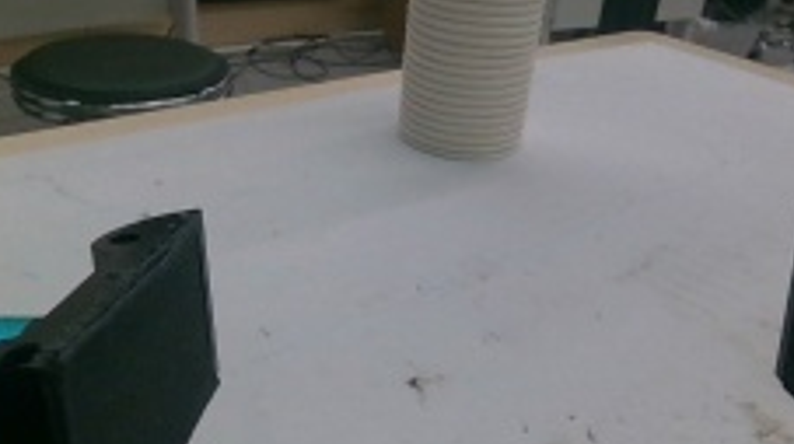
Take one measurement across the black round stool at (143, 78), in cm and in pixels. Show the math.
Real size ≈ 29.5 cm
Edge pixels: (12, 78), (225, 78)
Apparent size = 225 − 12 = 213 px
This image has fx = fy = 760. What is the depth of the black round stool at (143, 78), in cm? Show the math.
Depth = focal length × real size ÷ apparent size = 760 × 29.5 ÷ 213 = 105.3 cm
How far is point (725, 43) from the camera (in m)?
3.252
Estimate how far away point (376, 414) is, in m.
0.238
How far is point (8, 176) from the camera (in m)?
0.352
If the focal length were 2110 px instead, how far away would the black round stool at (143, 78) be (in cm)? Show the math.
Depth = focal length × real size ÷ apparent size = 2110 × 29.5 ÷ 213 = 292.2 cm
